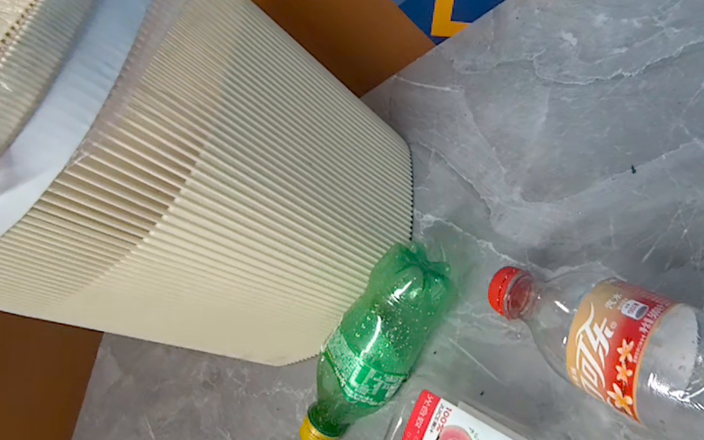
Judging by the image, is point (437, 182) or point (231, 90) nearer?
point (231, 90)

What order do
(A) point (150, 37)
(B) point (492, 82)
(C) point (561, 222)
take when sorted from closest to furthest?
(A) point (150, 37) → (C) point (561, 222) → (B) point (492, 82)

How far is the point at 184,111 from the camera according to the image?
1.285 ft

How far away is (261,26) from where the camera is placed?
467 millimetres

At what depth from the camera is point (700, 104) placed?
1.159 feet

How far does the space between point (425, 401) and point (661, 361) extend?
16.3 centimetres

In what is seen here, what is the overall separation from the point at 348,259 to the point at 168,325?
13.5 cm

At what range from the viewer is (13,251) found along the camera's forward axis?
39.5cm

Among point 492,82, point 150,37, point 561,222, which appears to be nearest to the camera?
point 150,37

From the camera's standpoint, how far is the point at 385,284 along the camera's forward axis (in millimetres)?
427

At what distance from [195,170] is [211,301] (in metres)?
0.106

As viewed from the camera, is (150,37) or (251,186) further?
(251,186)

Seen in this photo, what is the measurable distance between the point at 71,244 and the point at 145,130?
0.241 ft

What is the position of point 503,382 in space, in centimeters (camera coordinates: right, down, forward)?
(10.4, 10.3, 39.9)

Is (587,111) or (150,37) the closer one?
(150,37)

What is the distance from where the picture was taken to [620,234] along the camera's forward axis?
36.8 centimetres

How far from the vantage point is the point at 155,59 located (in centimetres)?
38.3

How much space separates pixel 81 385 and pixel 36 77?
69.5 cm

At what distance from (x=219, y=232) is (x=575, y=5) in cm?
33.7

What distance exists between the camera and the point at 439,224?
1.665ft

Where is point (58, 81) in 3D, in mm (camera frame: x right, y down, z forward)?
(-141, -68, 346)

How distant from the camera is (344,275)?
0.475 metres

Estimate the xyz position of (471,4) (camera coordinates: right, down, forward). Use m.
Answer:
(0.124, -0.212, 0.592)
